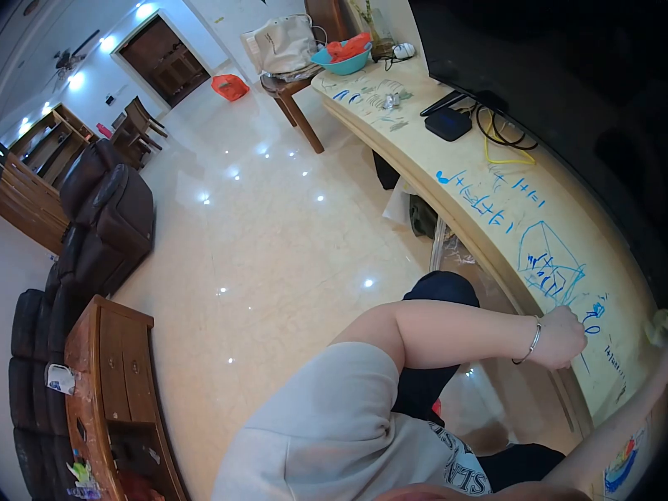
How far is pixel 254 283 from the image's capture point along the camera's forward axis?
112.0cm

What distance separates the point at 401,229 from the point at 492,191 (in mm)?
545

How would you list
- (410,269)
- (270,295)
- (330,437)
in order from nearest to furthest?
(330,437) < (410,269) < (270,295)

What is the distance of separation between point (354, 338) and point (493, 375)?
2.121ft

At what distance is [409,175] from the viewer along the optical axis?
0.659 meters

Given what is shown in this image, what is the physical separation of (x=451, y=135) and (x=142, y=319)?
5.846 feet

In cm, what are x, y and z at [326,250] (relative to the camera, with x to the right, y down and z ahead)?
(-3.3, 0.1, 107.0)

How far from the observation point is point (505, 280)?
446 millimetres

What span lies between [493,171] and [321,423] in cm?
54.9

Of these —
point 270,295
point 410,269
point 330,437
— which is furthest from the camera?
point 270,295

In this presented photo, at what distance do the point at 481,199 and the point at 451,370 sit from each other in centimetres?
32.8

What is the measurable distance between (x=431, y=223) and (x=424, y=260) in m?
0.136

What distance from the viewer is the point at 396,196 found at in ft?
3.066

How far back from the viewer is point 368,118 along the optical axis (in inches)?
26.42

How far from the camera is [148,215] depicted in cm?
166.8

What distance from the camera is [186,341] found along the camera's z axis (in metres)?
1.109

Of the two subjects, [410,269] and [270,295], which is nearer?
[410,269]

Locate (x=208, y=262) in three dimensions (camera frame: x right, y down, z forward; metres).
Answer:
(-0.689, 0.067, 1.294)

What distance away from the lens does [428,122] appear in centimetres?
55.3

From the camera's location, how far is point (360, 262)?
3.232ft

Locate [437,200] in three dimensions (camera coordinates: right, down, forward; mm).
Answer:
(257, -125, 593)

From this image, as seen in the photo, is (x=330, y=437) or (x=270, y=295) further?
(x=270, y=295)
